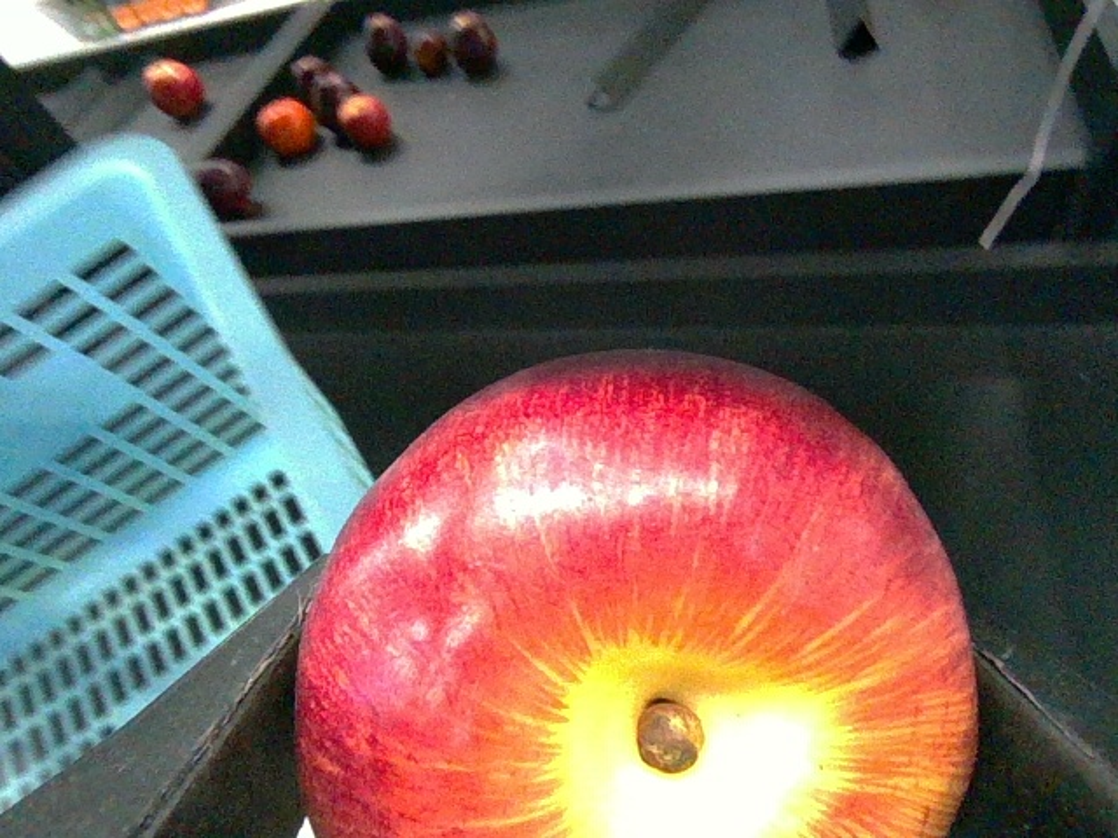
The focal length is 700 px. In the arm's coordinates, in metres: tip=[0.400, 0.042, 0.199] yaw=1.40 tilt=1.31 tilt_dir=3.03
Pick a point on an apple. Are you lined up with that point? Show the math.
Apple: at (641, 601)
Where the gripper would land, going straight down: (614, 583)
Gap right in the image ≈ 0.007 m
Gap up in the image ≈ -0.023 m
Image right, in the arm's axes = (cos(yaw), sin(yaw)) = (cos(1.40), sin(1.40)) = (0.170, 0.985)
Image up, in the arm's axes = (-sin(yaw), cos(yaw)) = (-0.985, 0.170)
Move = gap right × image right + gap up × image up = 0.007 × (0.170, 0.985) + (-0.023) × (-0.985, 0.170) = (0.024, 0.003) m
New position = tip + move = (0.400, 0.042) + (0.024, 0.003) = (0.424, 0.045) m
Length of the move = √(0.024² + 0.003²) = 0.024 m
Lined up (within 0.02 m)? 0.024 ≥ 0.02, so no
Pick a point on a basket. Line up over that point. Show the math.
Basket: at (180, 472)
Where the gripper would land, going straight down: (614, 583)
Gap right in the image ≈ -0.270 m
Gap up in the image ≈ 0.207 m
Image right, in the arm's axes = (cos(yaw), sin(yaw)) = (cos(1.40), sin(1.40)) = (0.170, 0.985)
Image up, in the arm's axes = (-sin(yaw), cos(yaw)) = (-0.985, 0.170)
Move = gap right × image right + gap up × image up = -0.270 × (0.170, 0.985) + 0.207 × (-0.985, 0.170) = (-0.250, -0.231) m
New position = tip + move = (0.400, 0.042) + (-0.250, -0.231) = (0.150, -0.189) m
Length of the move = √((-0.250)² + (-0.231)²) = 0.340 m
Already lined up (within 0.02 m)? 0.340 ≥ 0.02, so no
